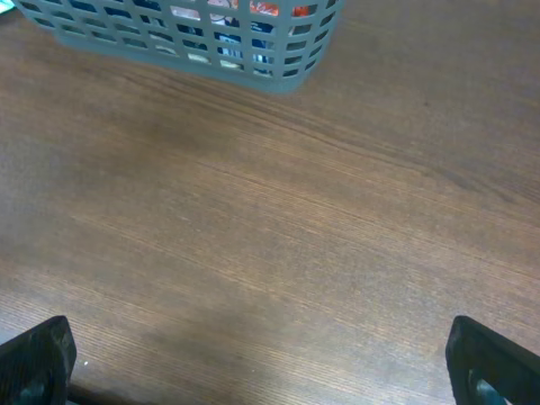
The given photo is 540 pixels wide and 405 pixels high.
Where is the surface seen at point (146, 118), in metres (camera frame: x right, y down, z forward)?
(-0.143, -0.098, 0.420)

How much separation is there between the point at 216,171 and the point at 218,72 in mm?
119

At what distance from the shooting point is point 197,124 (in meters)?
0.420

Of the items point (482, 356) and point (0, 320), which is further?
point (0, 320)

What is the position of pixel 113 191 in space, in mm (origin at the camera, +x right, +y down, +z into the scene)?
(-170, -12, 392)

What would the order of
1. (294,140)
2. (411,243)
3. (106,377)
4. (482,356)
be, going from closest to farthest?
(482,356) < (106,377) < (411,243) < (294,140)

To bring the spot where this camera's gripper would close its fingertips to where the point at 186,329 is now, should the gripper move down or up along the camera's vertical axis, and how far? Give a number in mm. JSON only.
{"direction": "down", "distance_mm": 88}

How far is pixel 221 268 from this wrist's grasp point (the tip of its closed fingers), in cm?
28.2

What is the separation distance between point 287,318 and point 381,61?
33.0cm

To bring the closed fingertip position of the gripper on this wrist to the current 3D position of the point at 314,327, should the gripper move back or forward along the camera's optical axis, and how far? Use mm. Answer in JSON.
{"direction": "forward", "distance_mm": 262}

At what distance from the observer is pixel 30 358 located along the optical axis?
7.6 cm

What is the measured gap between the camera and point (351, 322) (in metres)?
0.360

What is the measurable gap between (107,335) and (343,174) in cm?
29.3

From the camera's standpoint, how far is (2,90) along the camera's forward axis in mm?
425

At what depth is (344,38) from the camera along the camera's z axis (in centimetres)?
46.5

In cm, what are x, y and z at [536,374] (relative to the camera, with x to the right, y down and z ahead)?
(4.8, 3.1, 6.7)

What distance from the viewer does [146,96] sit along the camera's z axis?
42.9 centimetres

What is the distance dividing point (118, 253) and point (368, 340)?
0.264 m

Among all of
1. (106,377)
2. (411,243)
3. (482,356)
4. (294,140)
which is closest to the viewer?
(482,356)

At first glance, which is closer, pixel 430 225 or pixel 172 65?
pixel 430 225

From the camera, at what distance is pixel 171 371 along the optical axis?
34.0 cm

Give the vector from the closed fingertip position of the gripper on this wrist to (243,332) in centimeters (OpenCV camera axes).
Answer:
(-2.3, 9.1, 25.8)

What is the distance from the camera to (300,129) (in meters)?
0.423

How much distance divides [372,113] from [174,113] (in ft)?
0.764

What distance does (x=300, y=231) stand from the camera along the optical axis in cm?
38.6

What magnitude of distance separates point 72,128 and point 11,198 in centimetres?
10.0
